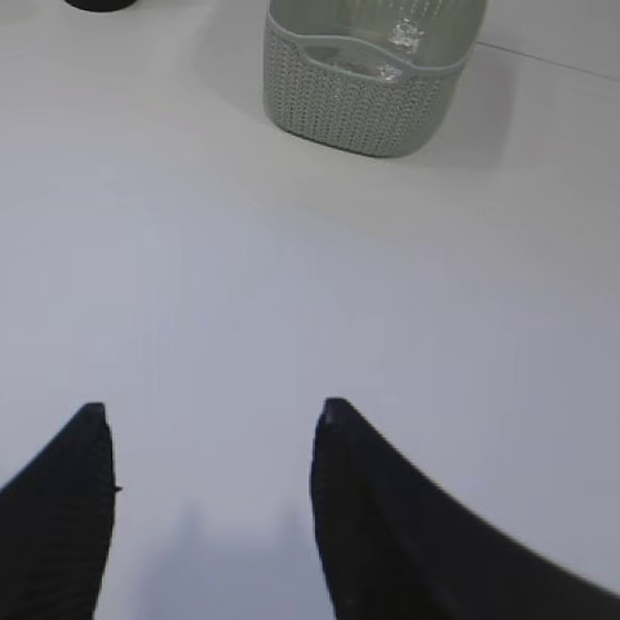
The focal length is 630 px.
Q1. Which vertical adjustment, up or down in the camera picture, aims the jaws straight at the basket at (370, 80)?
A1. In my own camera frame, to point at the basket at (370, 80) I have to go up.

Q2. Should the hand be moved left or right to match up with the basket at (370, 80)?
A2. With respect to the fingers, the basket at (370, 80) is located on the right.

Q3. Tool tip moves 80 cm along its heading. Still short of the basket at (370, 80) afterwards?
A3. No.

